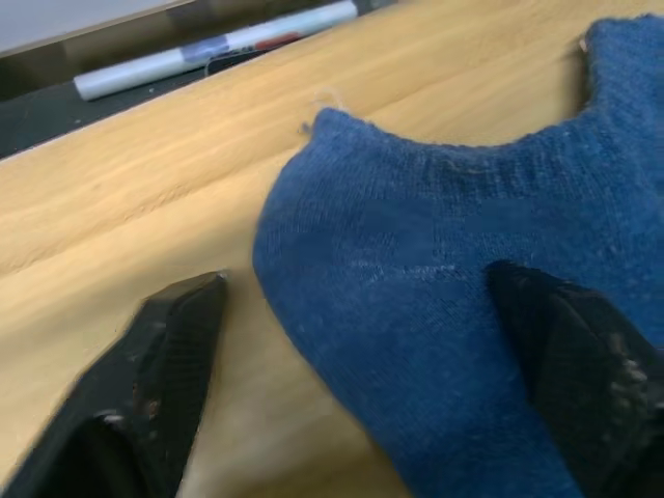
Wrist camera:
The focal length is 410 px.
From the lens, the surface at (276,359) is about 98 millimetres away.
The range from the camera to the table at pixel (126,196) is 118 millimetres.
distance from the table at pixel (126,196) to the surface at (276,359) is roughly 65 millimetres
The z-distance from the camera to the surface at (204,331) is 82 millimetres.
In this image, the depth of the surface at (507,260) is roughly 95 millimetres.
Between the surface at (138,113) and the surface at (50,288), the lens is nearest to the surface at (50,288).
